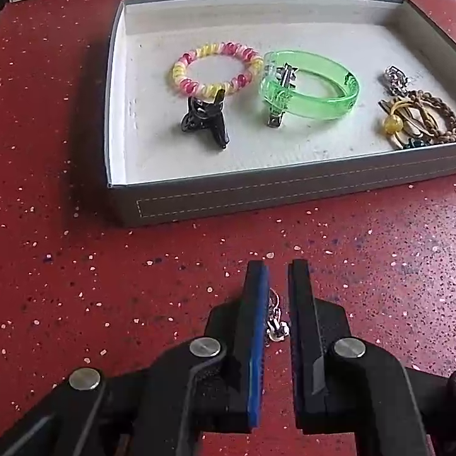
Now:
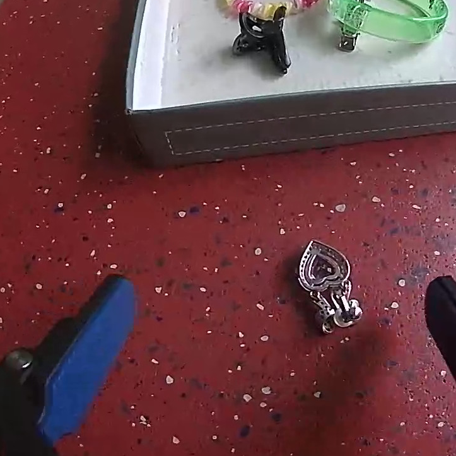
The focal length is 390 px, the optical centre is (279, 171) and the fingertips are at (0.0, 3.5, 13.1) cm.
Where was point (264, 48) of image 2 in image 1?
[207, 127]
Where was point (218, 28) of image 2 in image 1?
[168, 104]
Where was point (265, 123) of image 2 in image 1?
[211, 194]
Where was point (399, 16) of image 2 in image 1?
[317, 99]
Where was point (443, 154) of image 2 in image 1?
[351, 210]
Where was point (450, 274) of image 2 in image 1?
[357, 301]
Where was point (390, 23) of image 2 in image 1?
[309, 105]
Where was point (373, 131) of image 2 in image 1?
[294, 196]
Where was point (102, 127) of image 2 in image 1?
[77, 191]
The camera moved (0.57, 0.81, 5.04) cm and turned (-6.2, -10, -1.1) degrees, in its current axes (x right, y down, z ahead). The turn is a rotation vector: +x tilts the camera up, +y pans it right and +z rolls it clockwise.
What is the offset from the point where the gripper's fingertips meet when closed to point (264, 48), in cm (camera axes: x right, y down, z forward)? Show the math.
In image 1: (207, 127)
Lens distortion: too large to triangulate
Depth ≈ 19.9 cm
Right of the camera ≈ -0.8 cm
Down from the camera ≈ -6.5 cm
Offset = (right, down, depth) − fingertips = (-0.8, -6.5, 19.9) − (0.0, 3.5, 13.1) = (-0.8, -10.0, 6.8) cm
Between the fingers? no
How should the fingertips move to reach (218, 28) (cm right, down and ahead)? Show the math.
In image 1: (168, 104)
Lens distortion: too large to triangulate
Depth ≈ 21.8 cm
Right of the camera ≈ -3.6 cm
Down from the camera ≈ -8.5 cm
Offset = (right, down, depth) − fingertips = (-3.6, -8.5, 21.8) − (0.0, 3.5, 13.1) = (-3.6, -12.0, 8.7) cm
Between the fingers? no
